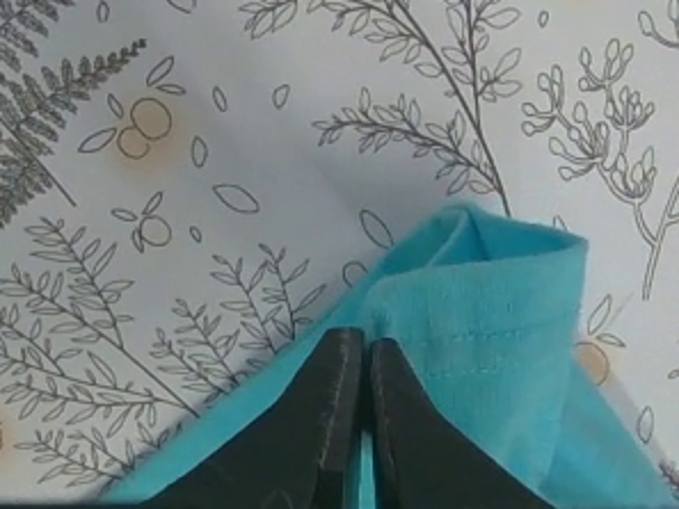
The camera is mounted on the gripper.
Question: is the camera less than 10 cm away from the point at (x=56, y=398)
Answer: no

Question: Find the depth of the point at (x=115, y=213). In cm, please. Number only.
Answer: 19.4

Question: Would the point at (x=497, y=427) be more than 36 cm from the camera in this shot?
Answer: no

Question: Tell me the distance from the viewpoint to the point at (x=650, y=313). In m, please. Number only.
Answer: 0.215

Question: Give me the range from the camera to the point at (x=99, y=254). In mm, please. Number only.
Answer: 196

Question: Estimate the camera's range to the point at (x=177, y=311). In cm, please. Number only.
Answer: 20.1

